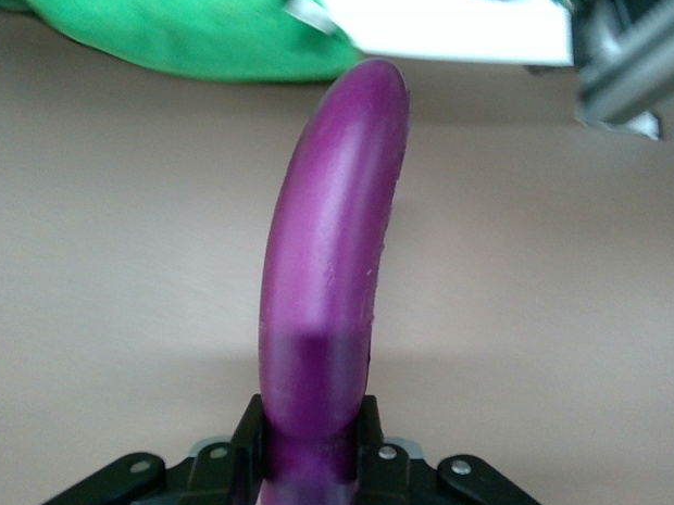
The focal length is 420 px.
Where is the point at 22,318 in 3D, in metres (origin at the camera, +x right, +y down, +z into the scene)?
(-0.189, 0.040, 0.251)

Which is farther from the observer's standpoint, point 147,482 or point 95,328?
point 95,328

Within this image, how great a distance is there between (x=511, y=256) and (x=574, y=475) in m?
0.15

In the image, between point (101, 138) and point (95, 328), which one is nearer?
point (95, 328)

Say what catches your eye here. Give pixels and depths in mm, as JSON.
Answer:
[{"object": "purple eggplant", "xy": [329, 266], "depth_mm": 116}, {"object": "green cloth", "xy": [195, 33], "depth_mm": 244}]

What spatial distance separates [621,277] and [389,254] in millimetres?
169

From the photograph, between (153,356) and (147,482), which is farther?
(153,356)

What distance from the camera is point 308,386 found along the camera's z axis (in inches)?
4.69

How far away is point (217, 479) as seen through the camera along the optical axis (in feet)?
0.32

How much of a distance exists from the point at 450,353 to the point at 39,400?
0.25 m

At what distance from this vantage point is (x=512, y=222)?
0.29m

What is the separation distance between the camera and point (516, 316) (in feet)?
0.93

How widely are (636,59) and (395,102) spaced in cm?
17.0

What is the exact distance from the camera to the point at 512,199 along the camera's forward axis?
29.8 centimetres

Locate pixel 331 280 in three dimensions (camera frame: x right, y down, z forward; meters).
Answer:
(-0.002, 0.008, 0.116)

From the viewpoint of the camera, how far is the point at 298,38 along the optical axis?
0.25m

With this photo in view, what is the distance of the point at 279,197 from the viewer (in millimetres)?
127

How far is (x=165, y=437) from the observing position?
248mm
